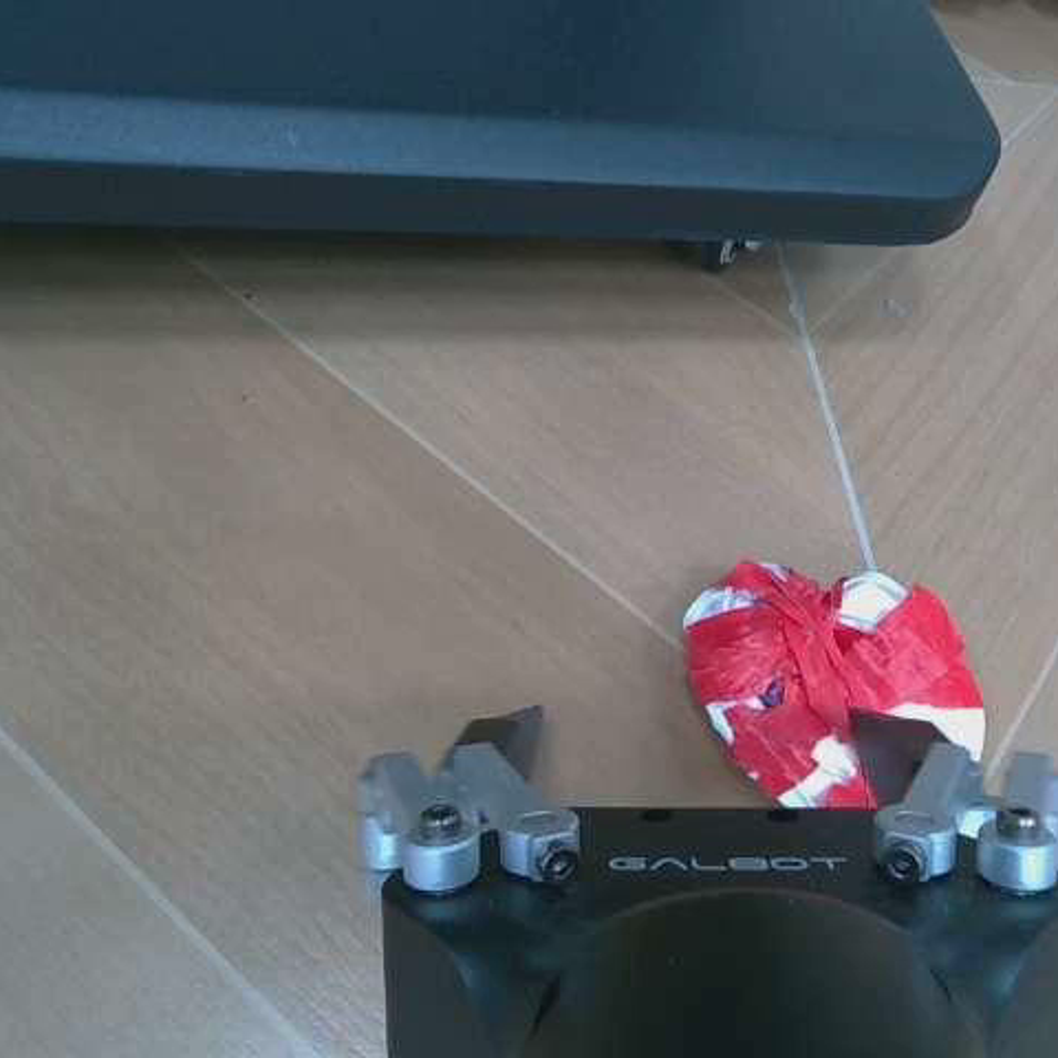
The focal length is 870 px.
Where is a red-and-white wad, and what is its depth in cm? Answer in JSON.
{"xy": [827, 682], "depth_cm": 23.4}
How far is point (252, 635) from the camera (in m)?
0.246
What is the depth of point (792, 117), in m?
0.272
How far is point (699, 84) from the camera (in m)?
0.272
